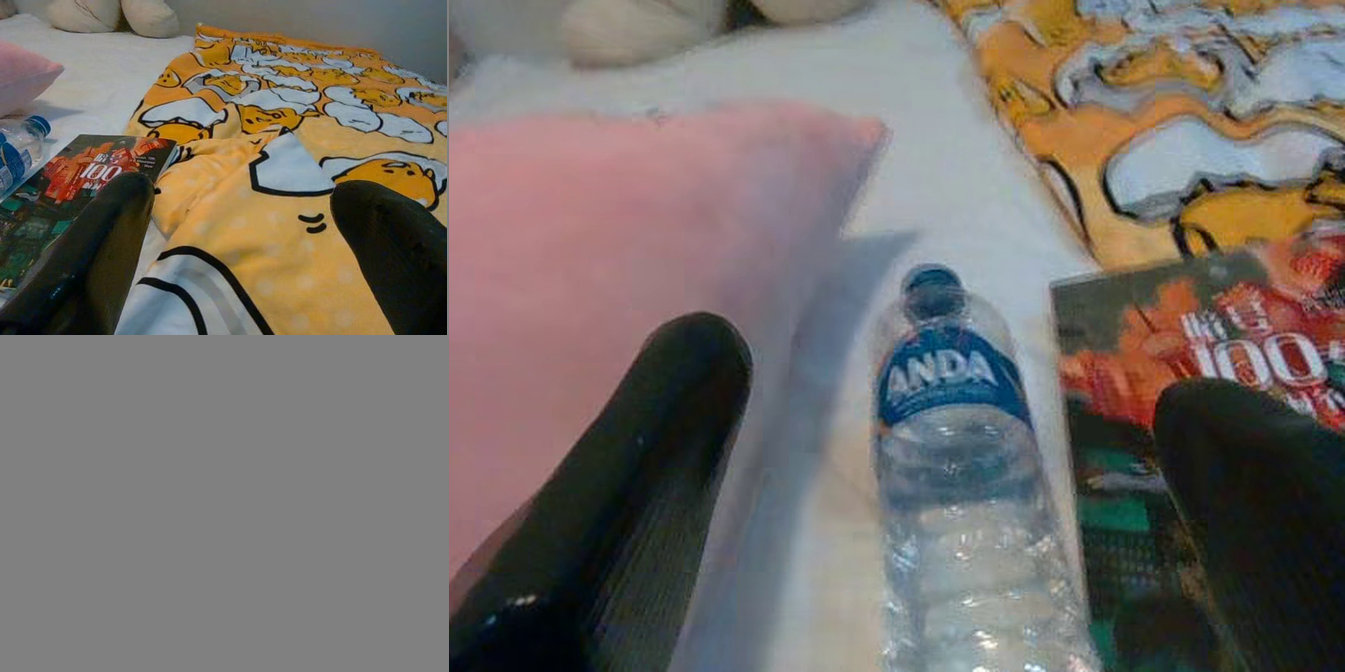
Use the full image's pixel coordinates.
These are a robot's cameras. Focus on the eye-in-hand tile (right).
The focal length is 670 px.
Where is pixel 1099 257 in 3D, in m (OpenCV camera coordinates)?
(0.112, -0.043, 0.364)

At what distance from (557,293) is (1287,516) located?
0.619ft

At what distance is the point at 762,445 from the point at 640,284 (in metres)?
0.10

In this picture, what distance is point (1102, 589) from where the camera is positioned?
0.21m

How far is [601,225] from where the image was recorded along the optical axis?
0.713 feet

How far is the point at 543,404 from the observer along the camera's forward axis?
167 mm

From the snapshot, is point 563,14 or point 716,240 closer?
point 716,240

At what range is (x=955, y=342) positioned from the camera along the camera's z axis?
250 millimetres

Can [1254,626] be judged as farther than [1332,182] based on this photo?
No

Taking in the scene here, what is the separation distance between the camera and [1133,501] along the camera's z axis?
0.23 meters

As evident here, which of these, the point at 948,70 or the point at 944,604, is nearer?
the point at 944,604

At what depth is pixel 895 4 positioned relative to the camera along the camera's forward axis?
100.8 centimetres

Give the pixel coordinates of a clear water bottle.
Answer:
[966, 501]

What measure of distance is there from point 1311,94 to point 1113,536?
1.364ft

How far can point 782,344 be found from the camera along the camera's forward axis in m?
0.28

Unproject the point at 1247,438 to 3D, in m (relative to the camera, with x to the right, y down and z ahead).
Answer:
(0.042, 0.012, 0.078)

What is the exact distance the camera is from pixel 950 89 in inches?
25.32

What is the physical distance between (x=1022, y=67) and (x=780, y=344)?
450mm
